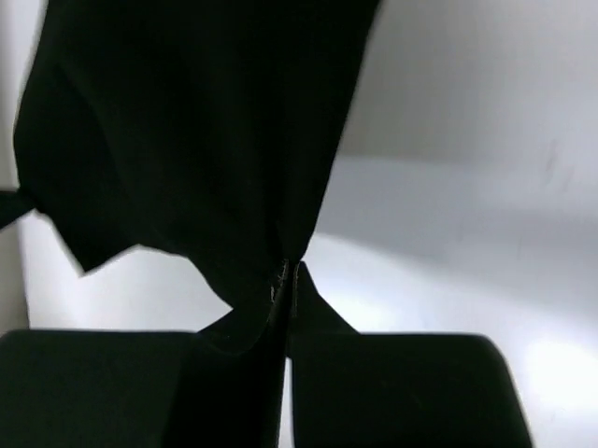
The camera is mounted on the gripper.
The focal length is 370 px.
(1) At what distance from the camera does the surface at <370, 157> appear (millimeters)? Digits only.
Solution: 365
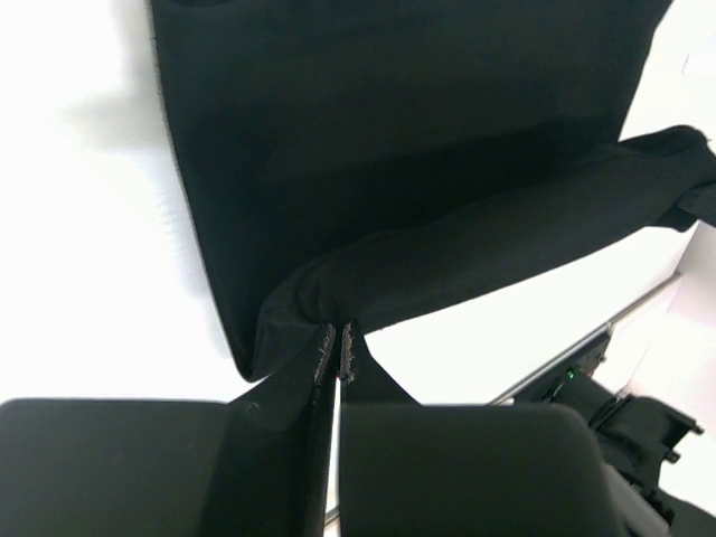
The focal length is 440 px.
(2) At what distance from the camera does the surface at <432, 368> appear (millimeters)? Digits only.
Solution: 377
